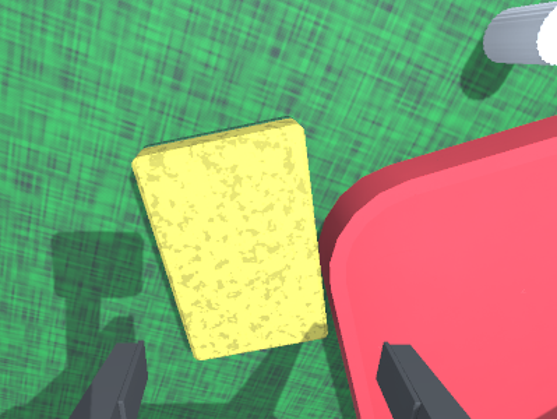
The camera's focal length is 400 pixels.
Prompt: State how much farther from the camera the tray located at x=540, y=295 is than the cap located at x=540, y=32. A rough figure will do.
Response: 77 millimeters

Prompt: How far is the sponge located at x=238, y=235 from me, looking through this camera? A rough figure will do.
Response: 165 millimeters

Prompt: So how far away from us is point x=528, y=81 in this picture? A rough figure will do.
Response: 187 millimeters

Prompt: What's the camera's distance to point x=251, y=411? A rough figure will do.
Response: 236 millimeters

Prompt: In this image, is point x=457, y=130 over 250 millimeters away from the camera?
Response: no

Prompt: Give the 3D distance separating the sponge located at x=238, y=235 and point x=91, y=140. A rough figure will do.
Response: 75 millimeters

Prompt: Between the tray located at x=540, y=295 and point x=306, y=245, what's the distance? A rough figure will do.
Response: 144 millimeters

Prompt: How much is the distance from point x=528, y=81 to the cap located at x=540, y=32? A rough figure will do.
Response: 42 millimeters

